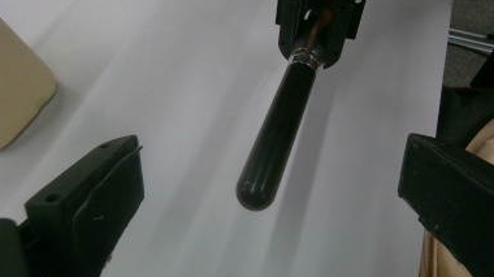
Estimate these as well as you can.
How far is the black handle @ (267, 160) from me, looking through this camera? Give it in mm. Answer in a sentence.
The camera sees the black handle @ (267, 160) at a depth of 115mm.

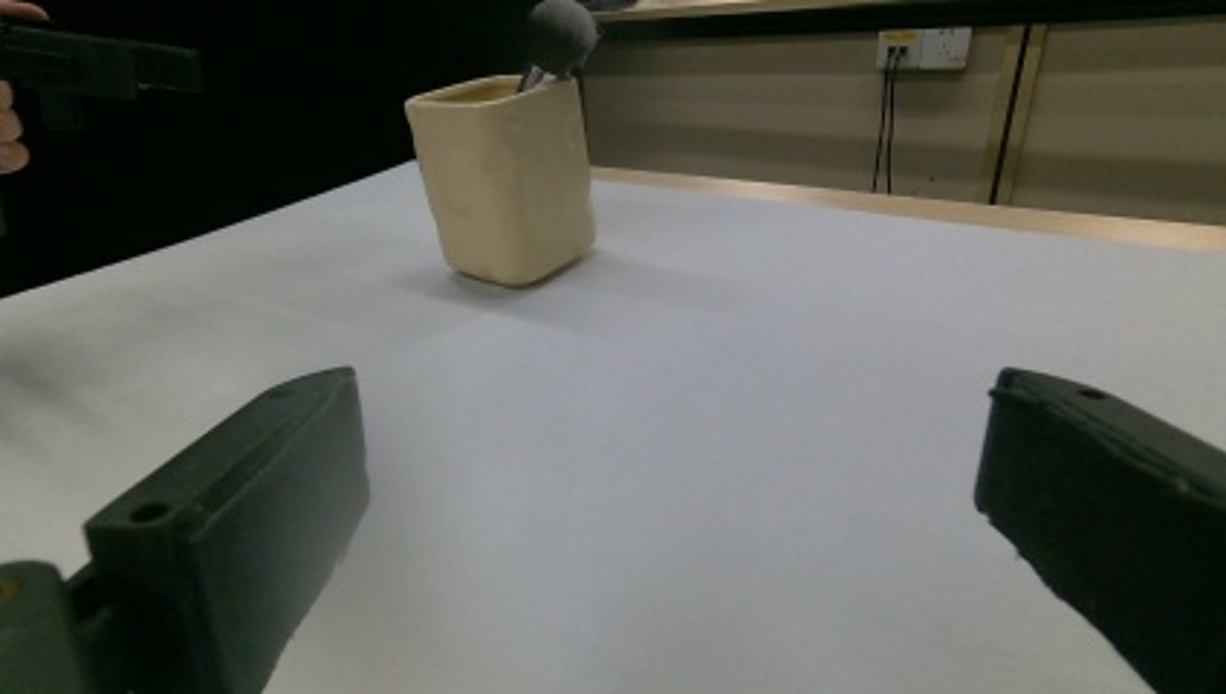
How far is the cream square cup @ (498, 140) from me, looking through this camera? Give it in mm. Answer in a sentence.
The camera sees the cream square cup @ (498, 140) at a depth of 328mm.

